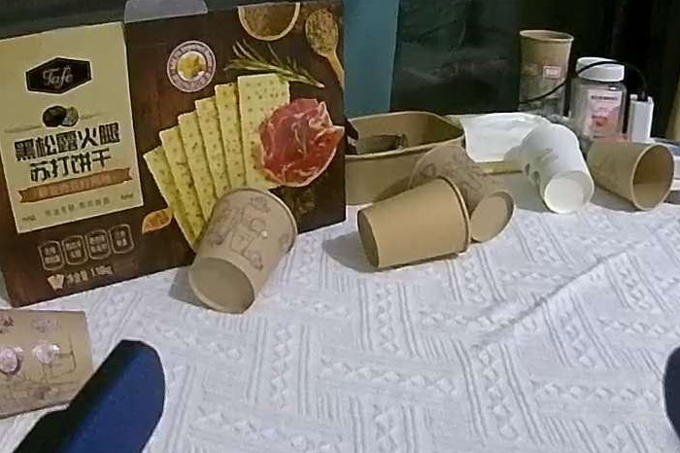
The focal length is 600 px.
Q1. Farther one, the flower-printed cup at pixel <21, 363> or the cracker box at pixel <155, 113>? Reply in plain English.
A1. From the camera's viewpoint, the farther of the flower-printed cup at pixel <21, 363> and the cracker box at pixel <155, 113> is the cracker box.

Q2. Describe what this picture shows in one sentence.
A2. Several brown paper cups and a white one lie on a textured white tablecloth near a large cracker box, with a brown container and a white-capped bottle behind them.

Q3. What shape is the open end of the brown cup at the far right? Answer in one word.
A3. Round

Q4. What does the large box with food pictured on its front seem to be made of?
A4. It seems to be made of cardboard.

